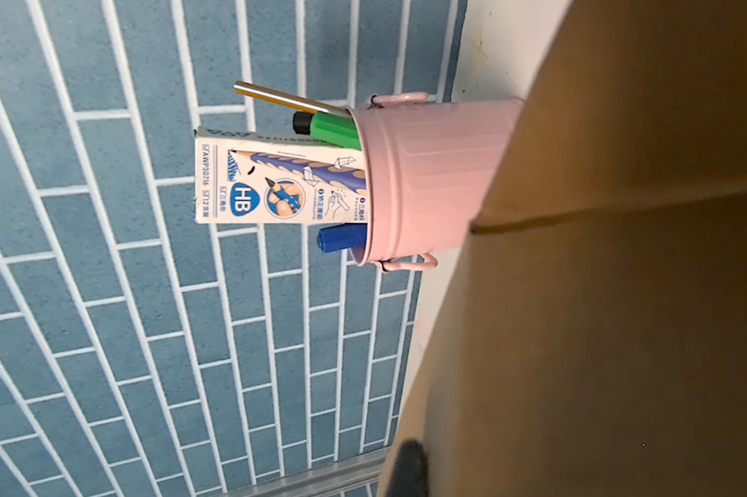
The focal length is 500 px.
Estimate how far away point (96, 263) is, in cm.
45.3
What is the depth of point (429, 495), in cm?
7.8
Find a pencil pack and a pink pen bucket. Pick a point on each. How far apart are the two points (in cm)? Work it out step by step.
Pencil pack: pixel (267, 178), depth ≈ 29.5 cm
Pink pen bucket: pixel (435, 147), depth ≈ 29.3 cm
Offset in the image plane ≈ 10.0 cm
Depth offset = 29.5 − 29.3 = 0.2 cm
Straight-line distance = √(offset in the image plane² + depth offset²) = √(10.0² + 0.2²) = 10.0 cm
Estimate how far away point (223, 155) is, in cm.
28.1
